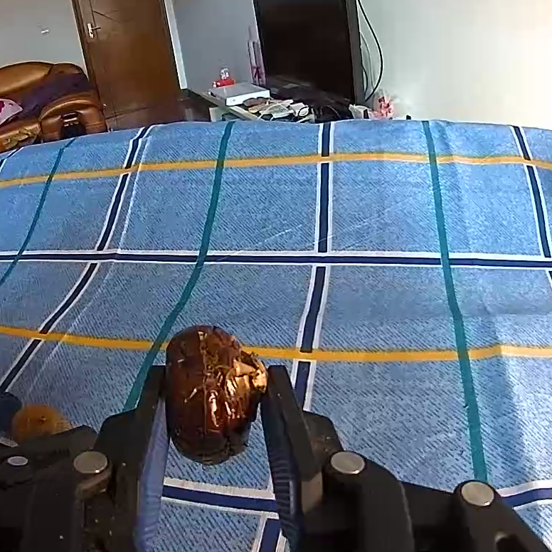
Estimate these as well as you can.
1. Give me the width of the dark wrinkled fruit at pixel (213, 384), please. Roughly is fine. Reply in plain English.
I'd put it at 2 centimetres.
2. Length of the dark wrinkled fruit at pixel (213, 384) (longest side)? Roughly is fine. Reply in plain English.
It comes to about 4 centimetres.
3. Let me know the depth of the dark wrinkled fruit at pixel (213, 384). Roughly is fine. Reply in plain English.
Estimated at 10 centimetres.
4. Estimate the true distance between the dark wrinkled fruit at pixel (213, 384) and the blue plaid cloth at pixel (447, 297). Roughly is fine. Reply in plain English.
It comes to 18 centimetres.
